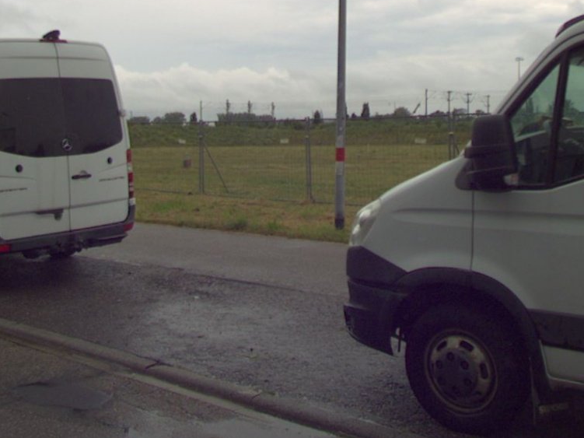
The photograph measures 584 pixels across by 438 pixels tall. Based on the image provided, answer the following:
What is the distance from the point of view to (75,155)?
8.25 metres

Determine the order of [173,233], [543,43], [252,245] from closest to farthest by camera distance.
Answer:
[543,43]
[252,245]
[173,233]

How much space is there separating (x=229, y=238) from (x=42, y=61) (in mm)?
4599

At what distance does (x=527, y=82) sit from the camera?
12.7 ft

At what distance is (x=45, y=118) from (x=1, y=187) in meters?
0.83

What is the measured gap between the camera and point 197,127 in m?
19.2

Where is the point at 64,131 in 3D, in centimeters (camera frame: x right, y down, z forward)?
(-243, -91, 815)

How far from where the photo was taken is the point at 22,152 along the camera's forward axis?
7.83 m

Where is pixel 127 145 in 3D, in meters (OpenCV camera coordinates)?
(-1.91, -0.83, 8.85)

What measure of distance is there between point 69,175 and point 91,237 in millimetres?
742

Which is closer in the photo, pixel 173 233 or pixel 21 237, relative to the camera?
pixel 21 237

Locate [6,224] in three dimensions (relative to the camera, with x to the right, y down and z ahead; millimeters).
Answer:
(-2877, 49, 7730)

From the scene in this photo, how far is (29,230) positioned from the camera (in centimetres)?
782

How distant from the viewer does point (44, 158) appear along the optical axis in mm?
7934

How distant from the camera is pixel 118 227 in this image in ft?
28.5

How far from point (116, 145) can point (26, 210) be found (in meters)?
1.32

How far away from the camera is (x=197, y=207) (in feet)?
51.5

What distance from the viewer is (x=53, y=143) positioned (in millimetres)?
7937

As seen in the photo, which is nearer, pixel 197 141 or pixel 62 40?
pixel 62 40

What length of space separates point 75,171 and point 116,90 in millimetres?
1083

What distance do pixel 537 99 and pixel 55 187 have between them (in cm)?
559

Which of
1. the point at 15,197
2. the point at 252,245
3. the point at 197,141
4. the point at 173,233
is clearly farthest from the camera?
the point at 197,141

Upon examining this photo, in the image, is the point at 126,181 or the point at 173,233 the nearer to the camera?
the point at 126,181
